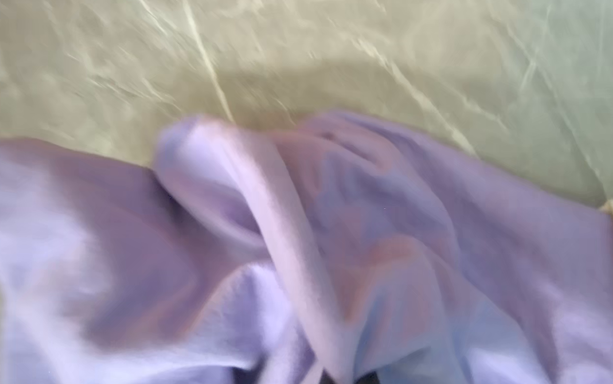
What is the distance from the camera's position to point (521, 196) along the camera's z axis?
6.17 inches

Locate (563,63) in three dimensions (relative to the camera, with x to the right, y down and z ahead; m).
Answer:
(0.144, -0.067, 0.164)

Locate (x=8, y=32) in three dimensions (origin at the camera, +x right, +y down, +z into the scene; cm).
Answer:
(-32.0, -16.3, 39.9)

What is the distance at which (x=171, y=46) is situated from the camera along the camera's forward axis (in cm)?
29.3

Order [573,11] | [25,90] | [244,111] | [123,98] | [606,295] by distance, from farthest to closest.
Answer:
[25,90] > [123,98] > [244,111] > [573,11] > [606,295]

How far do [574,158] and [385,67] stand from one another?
0.120 metres

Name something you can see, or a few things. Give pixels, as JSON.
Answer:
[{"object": "cloth", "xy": [297, 250]}]

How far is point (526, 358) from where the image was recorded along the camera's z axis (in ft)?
0.446

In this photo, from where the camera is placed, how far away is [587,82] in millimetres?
158

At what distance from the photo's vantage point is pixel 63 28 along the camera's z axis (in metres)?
0.359

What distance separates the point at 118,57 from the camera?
12.55 inches

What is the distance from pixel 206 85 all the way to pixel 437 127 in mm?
182

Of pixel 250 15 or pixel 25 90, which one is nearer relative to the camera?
pixel 250 15

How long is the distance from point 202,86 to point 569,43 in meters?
0.253

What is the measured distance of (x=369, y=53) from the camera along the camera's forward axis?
215 millimetres

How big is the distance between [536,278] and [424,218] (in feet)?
0.194

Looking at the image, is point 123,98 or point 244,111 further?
point 123,98

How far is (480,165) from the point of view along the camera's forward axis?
170mm
